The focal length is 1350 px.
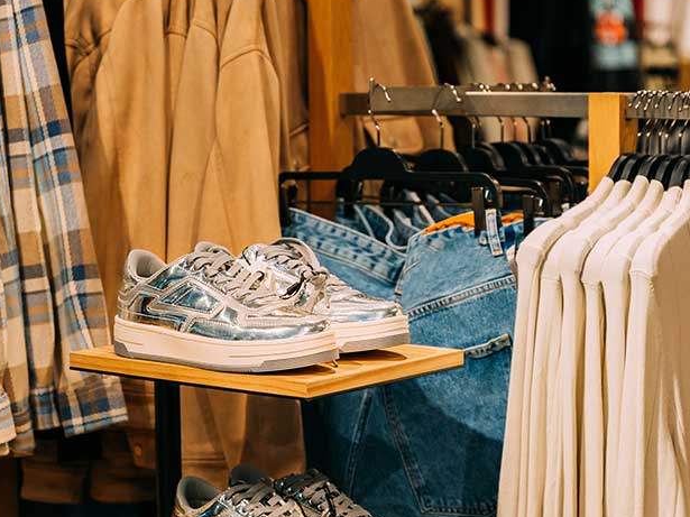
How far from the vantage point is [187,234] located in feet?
7.06

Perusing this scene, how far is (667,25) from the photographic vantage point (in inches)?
182

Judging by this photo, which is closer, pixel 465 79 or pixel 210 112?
pixel 210 112

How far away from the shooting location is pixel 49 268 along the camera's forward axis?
79.2 inches

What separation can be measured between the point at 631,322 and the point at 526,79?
2.67 m

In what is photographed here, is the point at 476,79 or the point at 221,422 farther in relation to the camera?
the point at 476,79

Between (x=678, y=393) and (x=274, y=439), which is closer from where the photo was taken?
(x=678, y=393)

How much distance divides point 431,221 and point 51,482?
0.78 meters

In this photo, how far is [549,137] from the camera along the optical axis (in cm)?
251

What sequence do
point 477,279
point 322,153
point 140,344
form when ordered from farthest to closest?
point 322,153 > point 477,279 > point 140,344

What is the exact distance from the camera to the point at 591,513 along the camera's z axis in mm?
1740

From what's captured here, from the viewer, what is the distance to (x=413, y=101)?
2.24 m

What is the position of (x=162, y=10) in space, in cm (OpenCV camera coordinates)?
(-30, -41, 219)

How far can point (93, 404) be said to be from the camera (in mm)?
1992

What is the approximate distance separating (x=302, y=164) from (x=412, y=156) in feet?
0.86

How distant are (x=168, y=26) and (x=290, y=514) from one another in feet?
2.96

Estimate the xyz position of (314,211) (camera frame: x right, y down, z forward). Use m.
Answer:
(-0.05, -0.08, 2.35)

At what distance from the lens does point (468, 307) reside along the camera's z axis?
2.02 m

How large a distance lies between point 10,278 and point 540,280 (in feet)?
2.47

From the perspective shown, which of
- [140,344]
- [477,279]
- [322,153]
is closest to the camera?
[140,344]

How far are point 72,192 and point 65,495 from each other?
54cm

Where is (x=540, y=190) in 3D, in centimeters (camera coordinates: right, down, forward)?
(29, -10, 207)

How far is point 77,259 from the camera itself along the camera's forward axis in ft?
6.51
